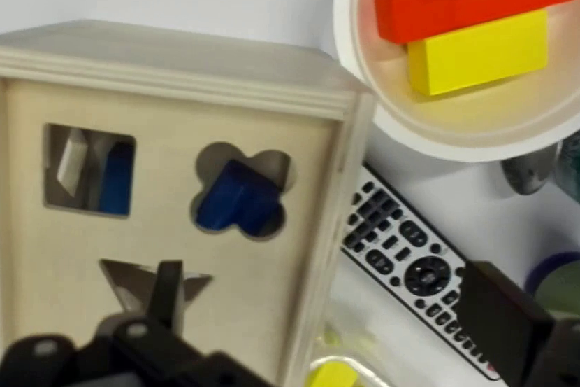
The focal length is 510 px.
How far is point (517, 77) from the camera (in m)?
0.277
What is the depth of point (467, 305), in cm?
15.5
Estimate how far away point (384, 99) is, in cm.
25.9
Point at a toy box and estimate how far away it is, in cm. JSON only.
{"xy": [165, 178], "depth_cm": 19.3}
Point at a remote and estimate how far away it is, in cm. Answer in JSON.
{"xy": [428, 275], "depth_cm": 33.1}
